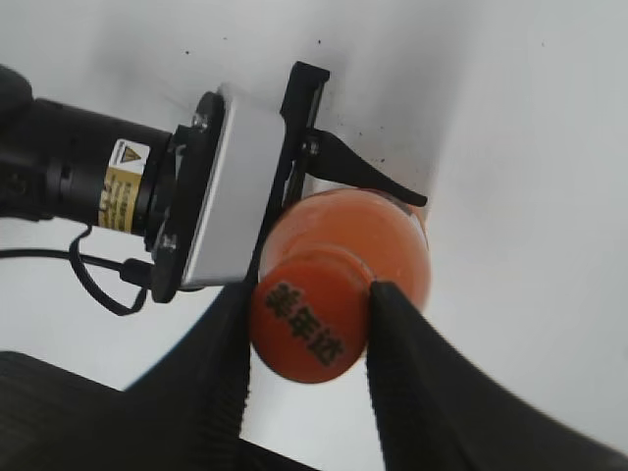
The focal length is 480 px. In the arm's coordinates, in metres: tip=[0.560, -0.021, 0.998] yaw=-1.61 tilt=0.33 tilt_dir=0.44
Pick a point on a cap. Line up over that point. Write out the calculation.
Cap: pixel (309, 326)
Spot straight below the gripper: (311, 319)
Error right in the picture ≈ 0.002 m
Error up in the picture ≈ 0.003 m
Picture right, in the arm's axes = (cos(yaw), sin(yaw)) = (cos(-1.61), sin(-1.61)) = (-0.039, -0.999)
Picture up, in the arm's axes = (-sin(yaw), cos(yaw)) = (0.999, -0.039)
Move = error right × picture right + error up × picture up = 0.002 × (-0.039, -0.999) + 0.003 × (0.999, -0.039) = (0.003, -0.002) m
Target = tip + move = (0.560, -0.021) + (0.003, -0.002) = (0.563, -0.023) m
Distance to move = √(0.003² + (-0.002)²) = 0.004 m
Already lined up (within 0.02 m)? 0.004 < 0.02, so yes
